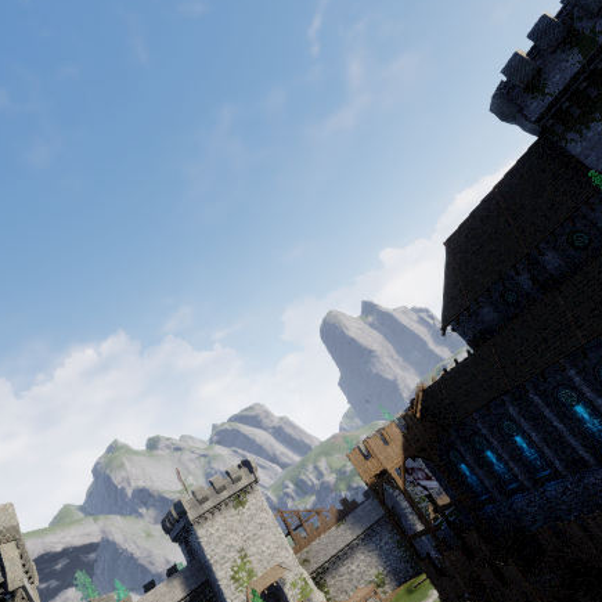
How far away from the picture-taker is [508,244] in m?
31.0

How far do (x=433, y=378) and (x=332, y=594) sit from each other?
38493mm

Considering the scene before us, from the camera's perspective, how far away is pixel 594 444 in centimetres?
2742

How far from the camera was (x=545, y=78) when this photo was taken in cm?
2531

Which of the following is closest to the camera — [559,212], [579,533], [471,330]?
[579,533]

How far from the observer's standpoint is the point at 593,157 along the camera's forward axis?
2542 cm

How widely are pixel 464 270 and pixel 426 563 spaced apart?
67.2ft

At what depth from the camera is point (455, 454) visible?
35788 mm

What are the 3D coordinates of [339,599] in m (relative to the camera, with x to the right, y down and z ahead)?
(4.73, 37.52, 59.48)

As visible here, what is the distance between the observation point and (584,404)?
27217mm

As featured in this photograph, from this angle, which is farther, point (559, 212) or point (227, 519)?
point (227, 519)

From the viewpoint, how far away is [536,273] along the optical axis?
29.8m

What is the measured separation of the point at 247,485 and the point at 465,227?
44.0 m

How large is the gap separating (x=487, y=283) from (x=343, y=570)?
47050 mm

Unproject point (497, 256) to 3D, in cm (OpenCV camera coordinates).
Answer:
(1380, -328, 3175)

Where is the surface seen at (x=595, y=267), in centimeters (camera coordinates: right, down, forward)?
(1649, -200, 2555)

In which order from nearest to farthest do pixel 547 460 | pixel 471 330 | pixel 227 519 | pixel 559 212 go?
pixel 559 212 → pixel 547 460 → pixel 471 330 → pixel 227 519

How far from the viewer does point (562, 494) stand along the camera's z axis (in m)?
29.3

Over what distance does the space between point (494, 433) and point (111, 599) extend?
88.5 feet

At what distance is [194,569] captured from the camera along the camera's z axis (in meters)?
55.4

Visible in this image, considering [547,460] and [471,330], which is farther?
[471,330]

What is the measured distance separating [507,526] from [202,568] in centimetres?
3851
